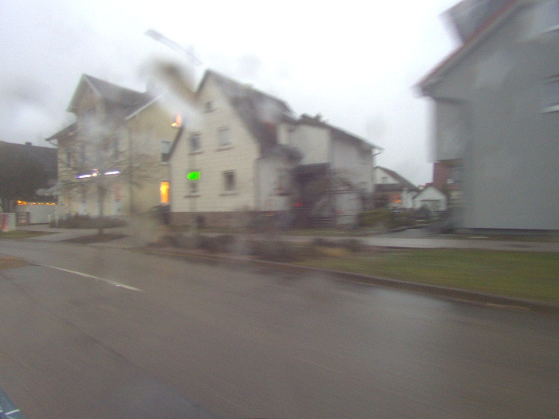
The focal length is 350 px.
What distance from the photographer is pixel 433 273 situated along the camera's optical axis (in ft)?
25.0

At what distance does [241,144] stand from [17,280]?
48.7ft

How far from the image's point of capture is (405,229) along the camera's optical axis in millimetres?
20808

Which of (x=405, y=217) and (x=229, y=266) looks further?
(x=405, y=217)

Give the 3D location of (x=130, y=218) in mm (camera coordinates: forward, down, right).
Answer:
(27512, 692, -12004)

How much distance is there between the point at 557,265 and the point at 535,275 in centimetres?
110

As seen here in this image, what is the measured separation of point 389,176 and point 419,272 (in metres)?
52.5

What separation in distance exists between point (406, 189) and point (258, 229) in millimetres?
44085

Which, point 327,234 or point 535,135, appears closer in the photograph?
point 535,135

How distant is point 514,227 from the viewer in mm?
13090

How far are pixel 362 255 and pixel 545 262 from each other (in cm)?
417

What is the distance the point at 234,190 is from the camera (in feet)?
72.5

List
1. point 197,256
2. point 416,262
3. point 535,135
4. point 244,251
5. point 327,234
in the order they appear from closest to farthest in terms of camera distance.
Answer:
point 416,262
point 244,251
point 197,256
point 535,135
point 327,234

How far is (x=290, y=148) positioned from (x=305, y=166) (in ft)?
5.08

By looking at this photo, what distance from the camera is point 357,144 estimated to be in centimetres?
2613

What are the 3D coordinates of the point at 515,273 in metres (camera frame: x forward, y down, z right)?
(7.34, 1.26, 4.76)

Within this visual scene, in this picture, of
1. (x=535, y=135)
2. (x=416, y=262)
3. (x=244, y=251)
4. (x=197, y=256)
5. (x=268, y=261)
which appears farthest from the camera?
(x=535, y=135)

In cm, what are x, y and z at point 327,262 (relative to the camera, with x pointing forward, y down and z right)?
(957, 140, 131)

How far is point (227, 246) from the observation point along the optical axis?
1127cm

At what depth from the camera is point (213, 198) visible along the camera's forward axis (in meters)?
22.3

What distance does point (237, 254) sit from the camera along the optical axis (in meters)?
10.6

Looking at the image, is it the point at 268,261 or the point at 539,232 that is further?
the point at 539,232

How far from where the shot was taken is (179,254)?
1243cm
